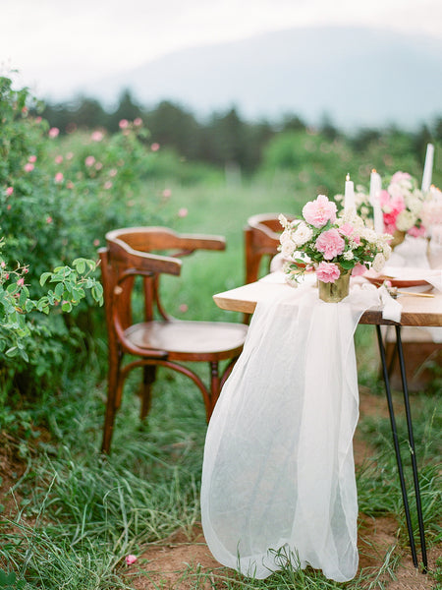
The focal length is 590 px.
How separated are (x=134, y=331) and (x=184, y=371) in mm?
449

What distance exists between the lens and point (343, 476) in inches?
63.9

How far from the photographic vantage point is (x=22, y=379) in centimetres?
273

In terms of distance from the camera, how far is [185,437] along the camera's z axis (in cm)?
276

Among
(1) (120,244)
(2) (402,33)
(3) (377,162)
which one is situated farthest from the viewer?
(2) (402,33)

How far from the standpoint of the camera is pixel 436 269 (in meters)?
2.34

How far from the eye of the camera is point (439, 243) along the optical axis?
2.47 m

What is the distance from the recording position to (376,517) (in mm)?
2145

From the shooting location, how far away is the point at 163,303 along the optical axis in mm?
4012

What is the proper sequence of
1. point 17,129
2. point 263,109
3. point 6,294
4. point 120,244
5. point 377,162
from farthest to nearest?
1. point 263,109
2. point 377,162
3. point 17,129
4. point 120,244
5. point 6,294

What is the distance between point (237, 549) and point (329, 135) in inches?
398

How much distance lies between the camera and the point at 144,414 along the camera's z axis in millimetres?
2887

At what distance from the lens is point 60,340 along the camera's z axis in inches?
116

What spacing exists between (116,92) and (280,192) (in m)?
2.96

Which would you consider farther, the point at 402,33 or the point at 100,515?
the point at 402,33

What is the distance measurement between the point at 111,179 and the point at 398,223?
1797 millimetres

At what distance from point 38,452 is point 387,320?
1.55m

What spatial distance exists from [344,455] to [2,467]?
1.33m

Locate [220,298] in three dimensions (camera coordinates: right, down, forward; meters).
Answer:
(0.00, 0.01, 1.80)

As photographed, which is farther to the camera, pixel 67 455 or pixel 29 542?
pixel 67 455

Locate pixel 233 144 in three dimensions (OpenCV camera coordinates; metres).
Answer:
(0.26, -3.23, 12.64)

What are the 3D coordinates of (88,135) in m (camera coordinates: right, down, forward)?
(-1.33, -1.60, 5.93)

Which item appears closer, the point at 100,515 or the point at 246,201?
the point at 100,515
